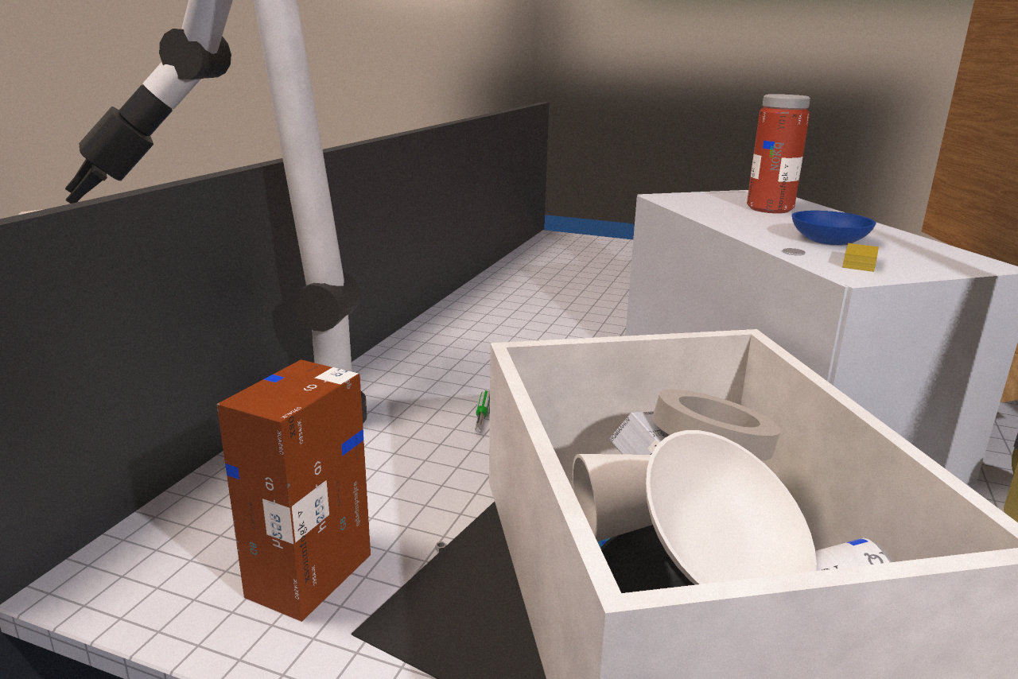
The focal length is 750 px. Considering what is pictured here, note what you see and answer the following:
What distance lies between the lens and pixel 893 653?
0.473 meters

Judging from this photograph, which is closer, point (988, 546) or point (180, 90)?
point (988, 546)

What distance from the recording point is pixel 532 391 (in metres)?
0.795

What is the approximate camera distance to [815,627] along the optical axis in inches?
17.78

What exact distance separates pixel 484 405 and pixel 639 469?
39.4 centimetres

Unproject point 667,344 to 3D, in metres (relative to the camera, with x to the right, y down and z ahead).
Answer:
(0.170, 0.006, 0.804)

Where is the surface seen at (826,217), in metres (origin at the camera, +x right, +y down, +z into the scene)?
(0.383, -0.147, 0.905)

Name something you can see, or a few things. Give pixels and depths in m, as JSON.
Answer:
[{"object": "box", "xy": [297, 484], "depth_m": 0.598}]

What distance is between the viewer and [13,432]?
63.9 centimetres

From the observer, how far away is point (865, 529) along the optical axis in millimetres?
641

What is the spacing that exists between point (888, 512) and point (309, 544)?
47.7 centimetres

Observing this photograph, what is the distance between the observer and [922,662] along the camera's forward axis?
482 millimetres

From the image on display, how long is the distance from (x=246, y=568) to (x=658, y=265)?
2.218 ft

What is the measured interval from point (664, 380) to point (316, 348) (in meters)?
0.417

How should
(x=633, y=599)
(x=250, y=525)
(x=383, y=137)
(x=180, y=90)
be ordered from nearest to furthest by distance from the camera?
(x=633, y=599)
(x=250, y=525)
(x=180, y=90)
(x=383, y=137)

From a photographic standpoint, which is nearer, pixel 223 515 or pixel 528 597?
pixel 528 597

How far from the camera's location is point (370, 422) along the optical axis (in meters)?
0.970

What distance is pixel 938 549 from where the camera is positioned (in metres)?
0.558
